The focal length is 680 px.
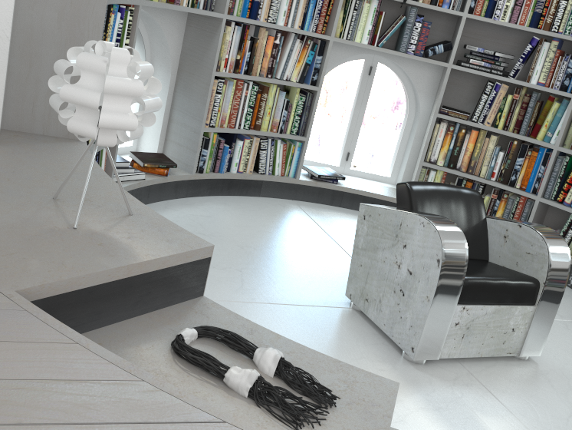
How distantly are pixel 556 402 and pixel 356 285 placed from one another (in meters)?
1.08

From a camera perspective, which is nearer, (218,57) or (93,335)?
(93,335)

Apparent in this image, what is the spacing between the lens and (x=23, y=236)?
182 centimetres

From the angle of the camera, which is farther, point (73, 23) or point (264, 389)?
point (73, 23)

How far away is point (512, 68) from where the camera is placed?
17.4 ft

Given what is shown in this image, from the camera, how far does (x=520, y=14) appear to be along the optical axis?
16.3 ft

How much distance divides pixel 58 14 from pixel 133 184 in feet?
5.39

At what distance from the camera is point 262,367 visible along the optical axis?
179 cm

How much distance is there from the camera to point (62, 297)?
1.66m

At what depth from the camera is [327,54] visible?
198 inches

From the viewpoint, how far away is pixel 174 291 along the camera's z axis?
2.01 metres

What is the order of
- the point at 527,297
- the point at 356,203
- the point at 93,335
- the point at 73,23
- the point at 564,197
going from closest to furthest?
1. the point at 93,335
2. the point at 73,23
3. the point at 527,297
4. the point at 564,197
5. the point at 356,203

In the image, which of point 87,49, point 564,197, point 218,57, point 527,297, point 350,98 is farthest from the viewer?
point 350,98

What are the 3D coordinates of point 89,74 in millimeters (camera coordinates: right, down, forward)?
(-549, -390, 1875)

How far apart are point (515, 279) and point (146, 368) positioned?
2184 millimetres

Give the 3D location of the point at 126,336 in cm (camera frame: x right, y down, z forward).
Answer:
(-42, 32, 179)

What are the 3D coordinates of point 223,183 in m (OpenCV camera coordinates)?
(-0.46, -0.23, 4.99)

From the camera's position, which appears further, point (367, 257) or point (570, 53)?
point (570, 53)

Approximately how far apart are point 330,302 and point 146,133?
2063mm

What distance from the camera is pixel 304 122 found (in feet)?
17.0

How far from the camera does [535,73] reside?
5.02m

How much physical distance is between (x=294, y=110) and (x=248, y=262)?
5.43ft

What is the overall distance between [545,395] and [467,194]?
3.59 feet
